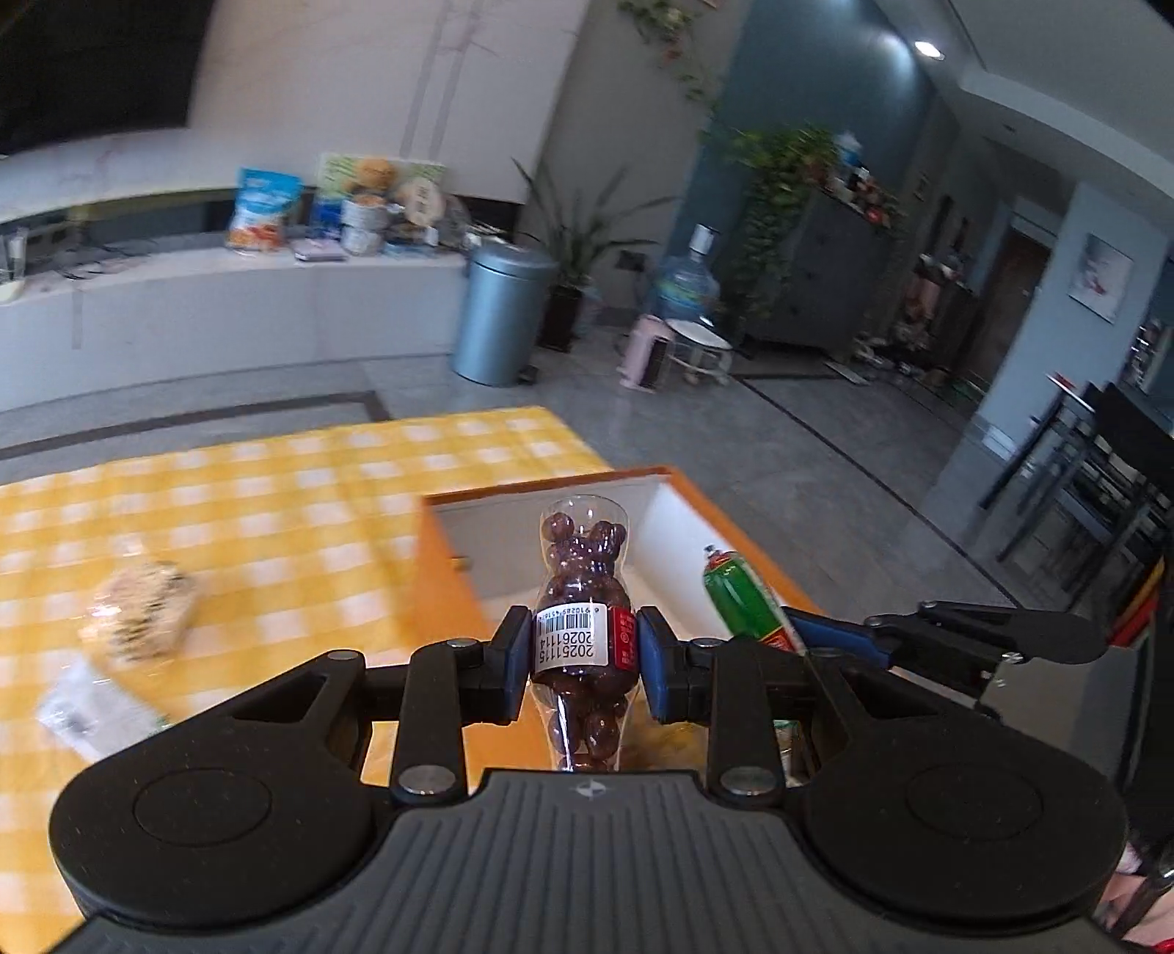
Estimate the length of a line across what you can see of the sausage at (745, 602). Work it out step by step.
Real span ≈ 2.0 cm
Edge pixels: (722, 618), (766, 589)
Span in the image = √((766 − 722)² + (618 − 589)²) = 53 px
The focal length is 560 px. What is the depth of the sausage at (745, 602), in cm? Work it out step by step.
Distance = focal length × real span ÷ span in the image = 560 × 2.0 ÷ 53 = 21.1 cm
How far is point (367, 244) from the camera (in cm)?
139.8
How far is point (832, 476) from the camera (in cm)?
188.6
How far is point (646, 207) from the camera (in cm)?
209.1
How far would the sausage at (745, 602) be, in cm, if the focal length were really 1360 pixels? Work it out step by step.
Distance = focal length × real span ÷ span in the image = 1360 × 2.0 ÷ 53 = 51.3 cm
